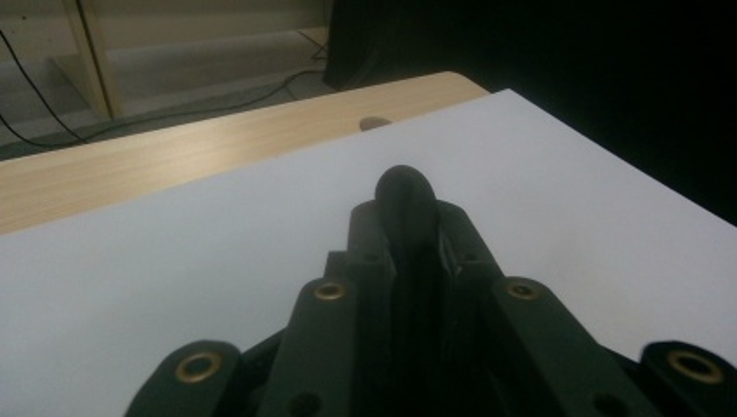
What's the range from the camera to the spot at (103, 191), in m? Roughly 0.292 m.
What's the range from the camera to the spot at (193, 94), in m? Roughly 1.486 m.
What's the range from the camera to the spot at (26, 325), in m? Roughly 0.196 m.
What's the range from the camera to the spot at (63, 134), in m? Roughly 1.177 m.
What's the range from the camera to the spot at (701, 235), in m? Roughly 0.411 m.
